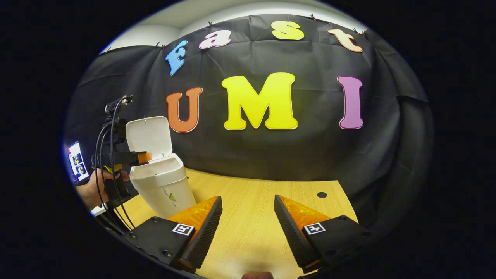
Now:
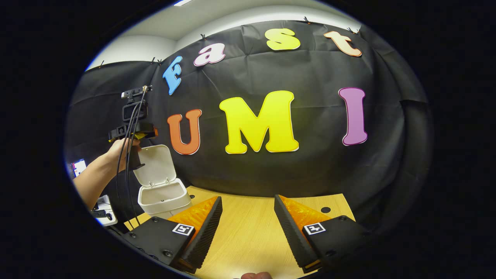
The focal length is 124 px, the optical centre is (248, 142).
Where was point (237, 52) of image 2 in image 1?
[243, 38]
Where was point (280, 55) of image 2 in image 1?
[284, 44]
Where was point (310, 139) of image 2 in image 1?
[308, 120]
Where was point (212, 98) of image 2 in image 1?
[214, 77]
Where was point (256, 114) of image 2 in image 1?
[258, 92]
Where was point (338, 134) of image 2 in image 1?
[335, 116]
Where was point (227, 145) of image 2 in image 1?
[226, 121]
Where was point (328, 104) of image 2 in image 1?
[327, 88]
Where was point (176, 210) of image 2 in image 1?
[170, 183]
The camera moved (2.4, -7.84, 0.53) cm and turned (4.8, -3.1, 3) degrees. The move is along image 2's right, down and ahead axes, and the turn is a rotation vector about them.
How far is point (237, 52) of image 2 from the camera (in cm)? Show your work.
Same point in image 1: (243, 38)
Lens distortion: too large to triangulate
Depth ~ 53.7 cm
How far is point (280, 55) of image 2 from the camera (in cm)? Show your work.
Same point in image 1: (284, 44)
Lens distortion: too large to triangulate
Depth ~ 47.7 cm
